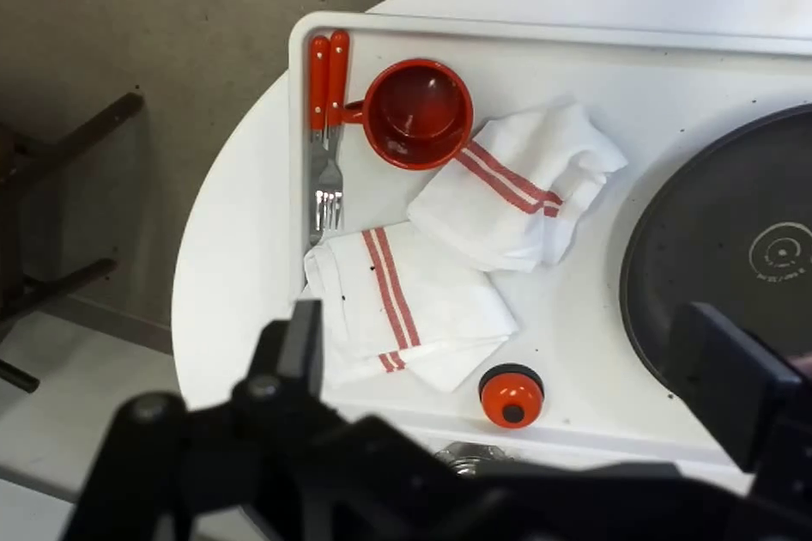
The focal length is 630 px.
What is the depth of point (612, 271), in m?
0.636
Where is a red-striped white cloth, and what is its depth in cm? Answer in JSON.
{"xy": [500, 206], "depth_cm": 55.1}
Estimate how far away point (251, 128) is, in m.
0.642
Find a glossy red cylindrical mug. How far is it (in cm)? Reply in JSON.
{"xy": [413, 113], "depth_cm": 58.1}
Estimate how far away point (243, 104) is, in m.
1.442
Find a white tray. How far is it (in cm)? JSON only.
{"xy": [669, 88], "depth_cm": 55.0}
